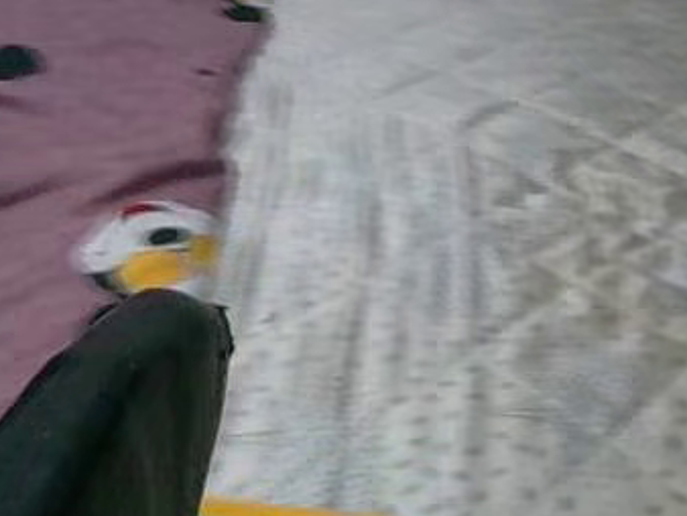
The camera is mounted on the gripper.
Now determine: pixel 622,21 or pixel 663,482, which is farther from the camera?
Pixel 622,21
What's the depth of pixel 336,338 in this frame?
48.8 cm
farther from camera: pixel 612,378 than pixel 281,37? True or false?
False
